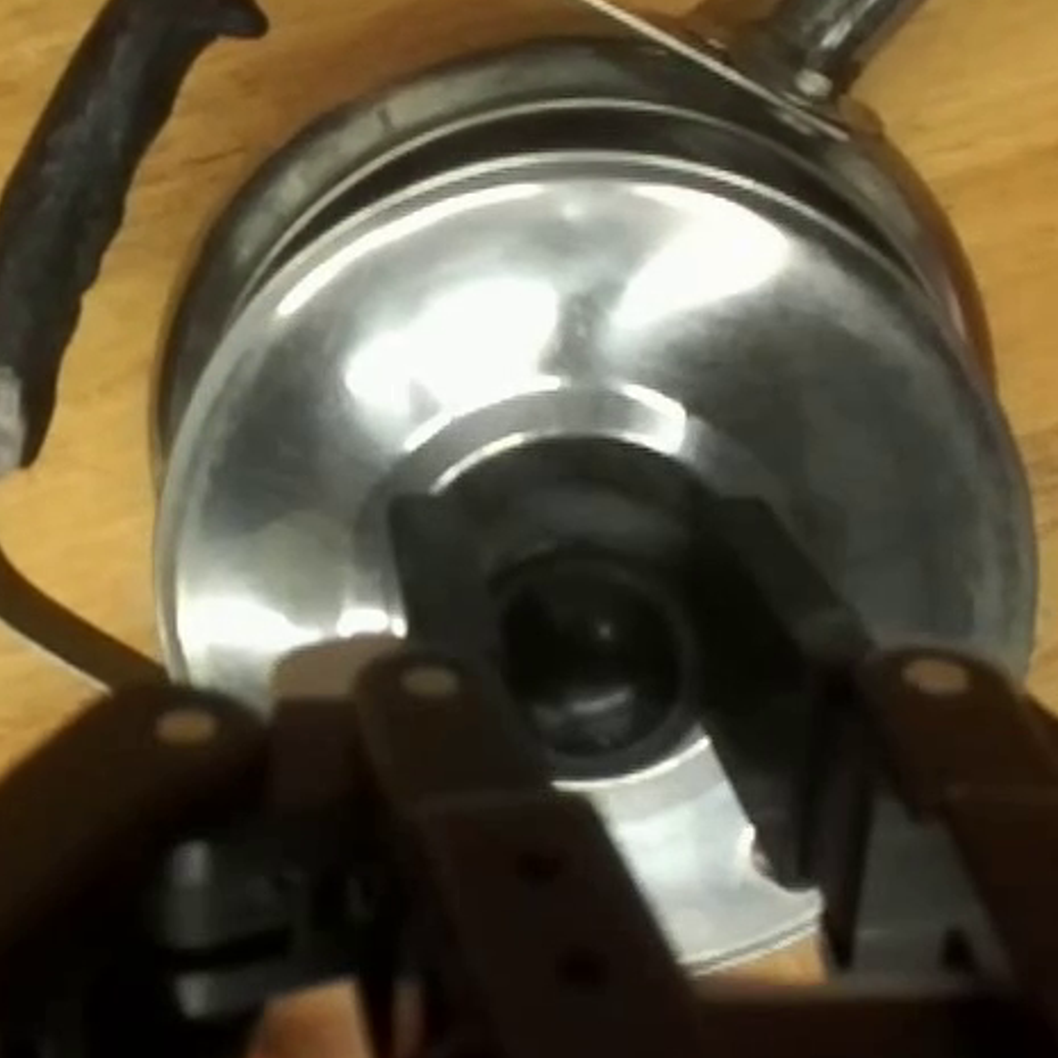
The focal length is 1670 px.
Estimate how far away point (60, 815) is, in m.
0.108
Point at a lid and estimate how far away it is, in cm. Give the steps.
Pixel: (588, 292)
Opposite edges: (176, 432), (992, 400)
Apparent size = √((992 - 176)² + (432 - 400)²) = 817 px
True size ≈ 8.7 cm
Depth = focal length · true size / apparent size = 1670 · 8.7 / 817 = 17.8 cm
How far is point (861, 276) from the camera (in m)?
0.172
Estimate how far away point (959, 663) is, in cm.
13.0
